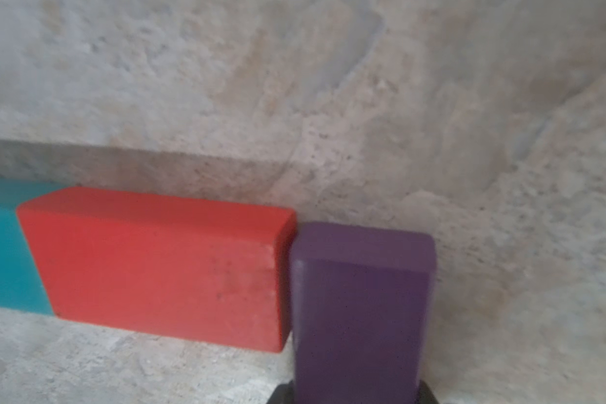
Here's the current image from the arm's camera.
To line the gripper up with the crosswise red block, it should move 4cm left and 4cm up.
